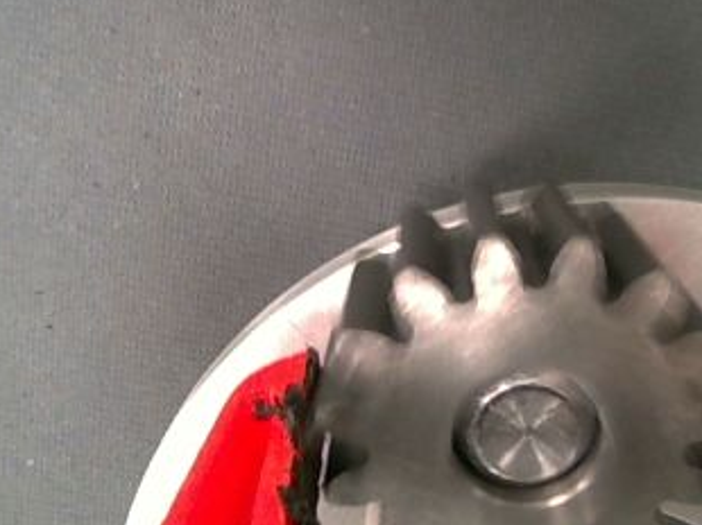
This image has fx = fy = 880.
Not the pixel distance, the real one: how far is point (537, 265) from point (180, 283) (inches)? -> distance from point (537, 265) to point (180, 283) is roughly 2.1 inches
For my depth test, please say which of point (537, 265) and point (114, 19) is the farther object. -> Comparing point (114, 19) and point (537, 265), the more distant object is point (114, 19).
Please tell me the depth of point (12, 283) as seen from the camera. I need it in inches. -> Measured from the camera, point (12, 283) is 4.8 inches away.
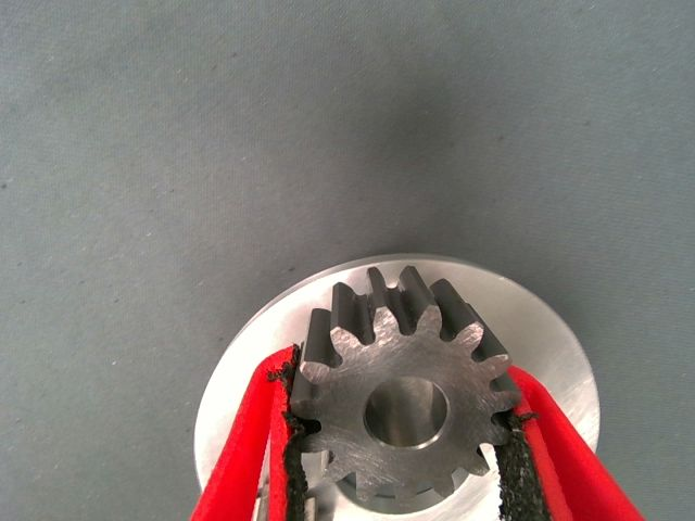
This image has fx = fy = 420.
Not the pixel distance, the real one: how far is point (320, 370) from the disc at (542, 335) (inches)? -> distance from point (320, 370) to the disc at (542, 335) is roughly 3.5 inches
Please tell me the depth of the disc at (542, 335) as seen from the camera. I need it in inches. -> Measured from the camera, the disc at (542, 335) is 5.3 inches away.
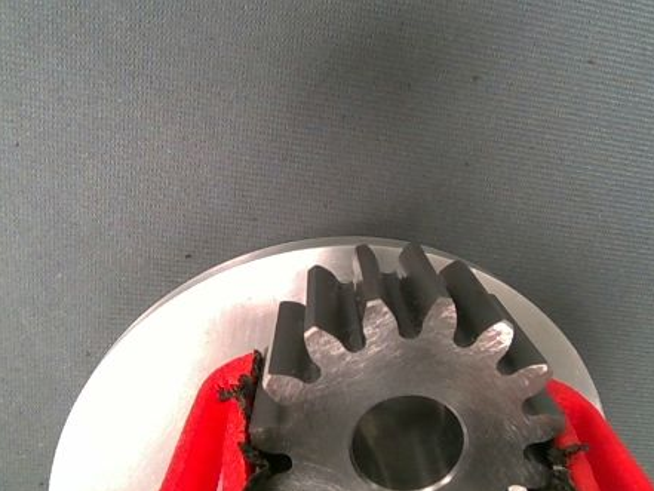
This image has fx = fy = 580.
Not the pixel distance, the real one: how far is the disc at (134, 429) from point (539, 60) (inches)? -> distance from the disc at (134, 429) to point (539, 60) is roughly 4.7 inches
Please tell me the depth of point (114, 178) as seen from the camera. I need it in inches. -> Measured from the camera, point (114, 178) is 4.7 inches away.
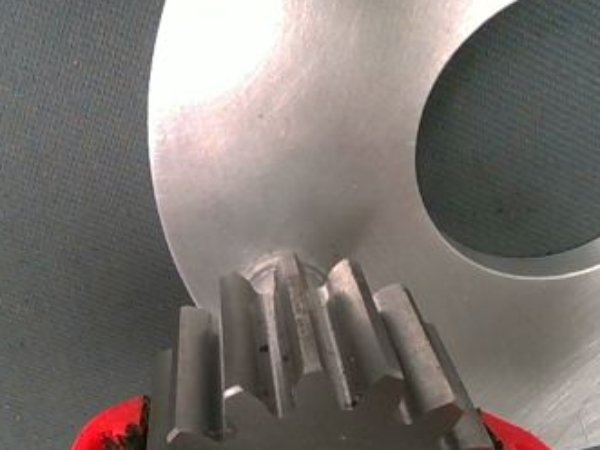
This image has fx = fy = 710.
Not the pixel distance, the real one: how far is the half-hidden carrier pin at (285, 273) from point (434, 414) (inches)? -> distance from the half-hidden carrier pin at (285, 273) to point (434, 414) is roughly 1.1 inches
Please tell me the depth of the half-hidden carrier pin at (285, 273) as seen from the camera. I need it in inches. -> Measured from the camera, the half-hidden carrier pin at (285, 273) is 3.7 inches away.
